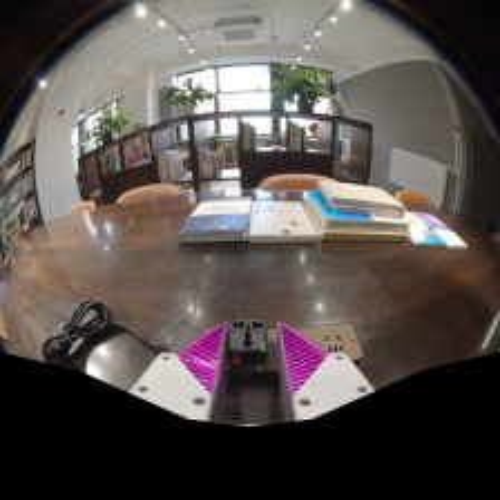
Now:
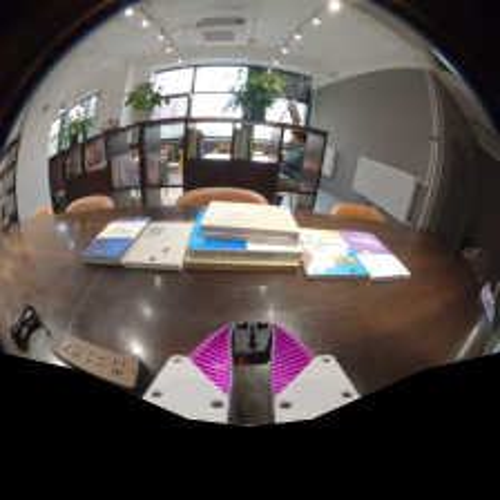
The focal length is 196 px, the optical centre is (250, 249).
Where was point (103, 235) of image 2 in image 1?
[201, 213]
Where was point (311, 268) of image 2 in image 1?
[414, 238]
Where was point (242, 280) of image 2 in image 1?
[375, 248]
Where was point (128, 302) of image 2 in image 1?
[280, 276]
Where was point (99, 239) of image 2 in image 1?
[198, 217]
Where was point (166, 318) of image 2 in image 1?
[335, 285]
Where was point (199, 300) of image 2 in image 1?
[354, 266]
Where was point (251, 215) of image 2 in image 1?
[362, 192]
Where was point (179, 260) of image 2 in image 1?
[315, 231]
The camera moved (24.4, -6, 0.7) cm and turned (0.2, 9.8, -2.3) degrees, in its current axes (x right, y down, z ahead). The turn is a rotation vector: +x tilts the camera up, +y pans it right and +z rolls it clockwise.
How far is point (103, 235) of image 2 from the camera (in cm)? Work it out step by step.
Match in image 1: (201, 213)
Lens distortion: too large to triangulate
Estimated depth ~ 47.9 cm
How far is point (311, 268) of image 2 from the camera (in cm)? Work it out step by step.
Match in image 1: (414, 238)
Lens distortion: too large to triangulate
Estimated depth ~ 47.9 cm
